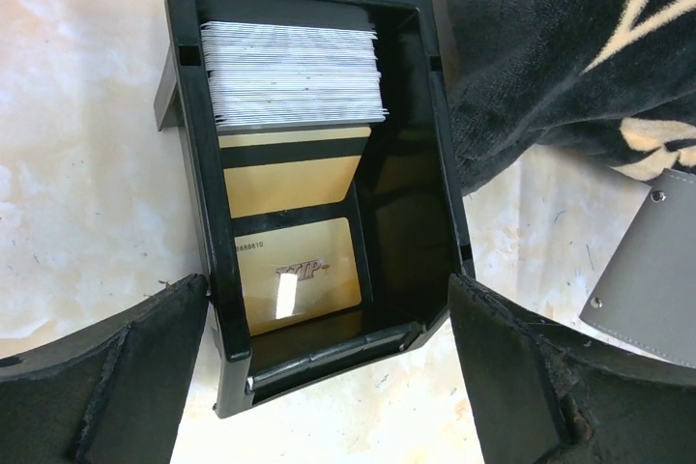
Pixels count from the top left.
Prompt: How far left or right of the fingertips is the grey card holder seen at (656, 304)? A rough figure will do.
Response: The side offset from the fingertips to the grey card holder works out to 8 in to the right.

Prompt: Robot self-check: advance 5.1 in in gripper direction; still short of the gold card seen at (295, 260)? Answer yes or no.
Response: no

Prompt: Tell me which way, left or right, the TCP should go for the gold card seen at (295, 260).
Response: With respect to the fingers, the gold card seen at (295, 260) is located on the left.

